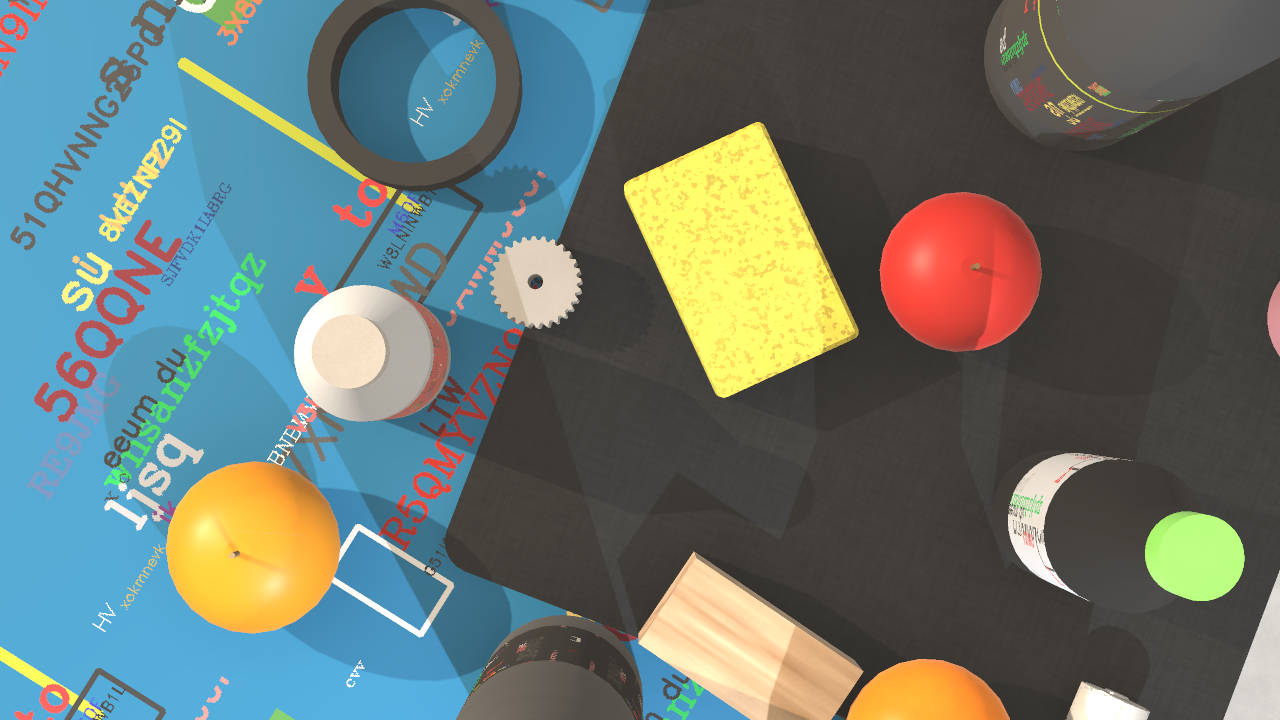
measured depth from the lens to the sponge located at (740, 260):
33.7 in
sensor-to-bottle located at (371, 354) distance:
30.2 in
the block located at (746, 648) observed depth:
33.6 in
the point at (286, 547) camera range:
32.5 in
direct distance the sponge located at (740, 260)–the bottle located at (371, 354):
7.2 in
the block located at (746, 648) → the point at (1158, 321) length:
9.7 in
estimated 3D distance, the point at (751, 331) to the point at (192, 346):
10.4 in
